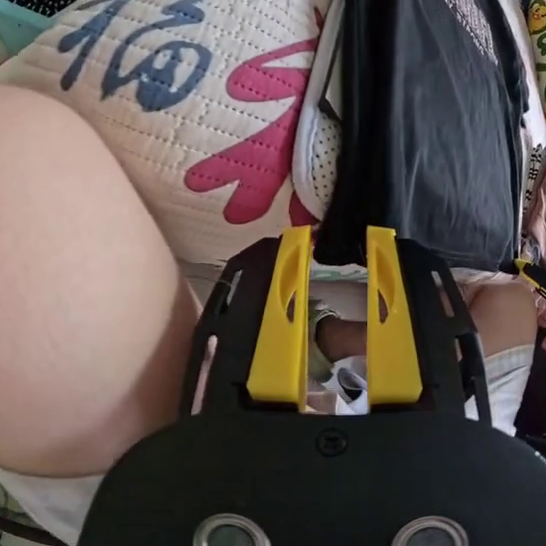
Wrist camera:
- What's the depth to the spot at (446, 179), in cm?
- Approximately 23.7 cm.
- Depth reading at the spot at (434, 145), in cm?
- I'd say 22.0 cm.
- Camera-to-spot at (261, 167) range, in cm?
- Estimated at 16.5 cm.
- Estimate how far from the lens the spot at (526, 39) is. Answer in cm.
- Estimated at 63.5 cm.
